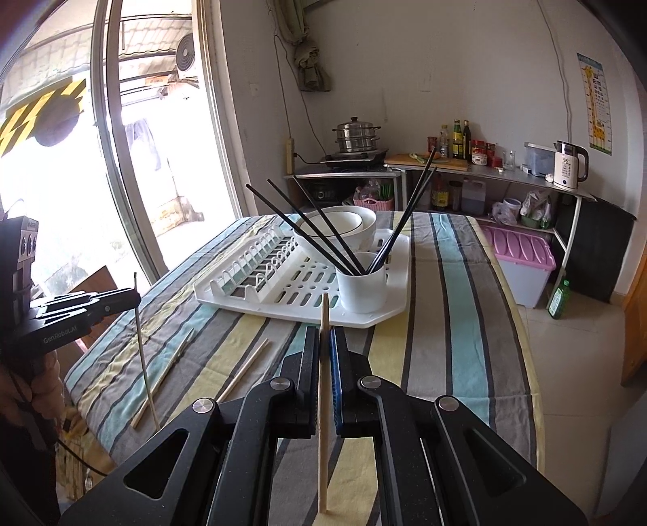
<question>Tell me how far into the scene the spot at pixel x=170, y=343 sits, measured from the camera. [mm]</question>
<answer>Around 339 millimetres.</answer>
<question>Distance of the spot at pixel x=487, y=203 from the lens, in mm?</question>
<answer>Its depth is about 1296 millimetres.</answer>
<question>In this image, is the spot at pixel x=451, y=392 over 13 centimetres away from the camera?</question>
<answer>Yes</answer>
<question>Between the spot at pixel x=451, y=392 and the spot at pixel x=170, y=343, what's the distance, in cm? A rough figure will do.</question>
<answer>Close to 40 centimetres.</answer>
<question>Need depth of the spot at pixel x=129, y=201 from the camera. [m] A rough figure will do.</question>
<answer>The camera is 0.83 metres from the spot at pixel x=129, y=201.</answer>
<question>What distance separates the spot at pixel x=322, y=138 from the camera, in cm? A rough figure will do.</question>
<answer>Maybe 169 centimetres.</answer>
